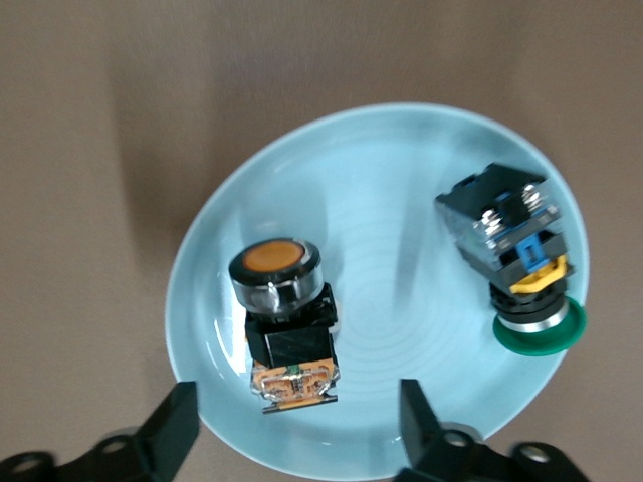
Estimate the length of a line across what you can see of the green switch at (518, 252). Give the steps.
True size ≈ 8.3 cm
Edge pixels: (482, 172), (562, 350)
Size in the image = √((562 - 482)² + (350 - 172)²) = 195 px
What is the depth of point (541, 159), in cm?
14.7
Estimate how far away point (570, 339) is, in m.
0.163
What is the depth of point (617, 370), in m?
0.224
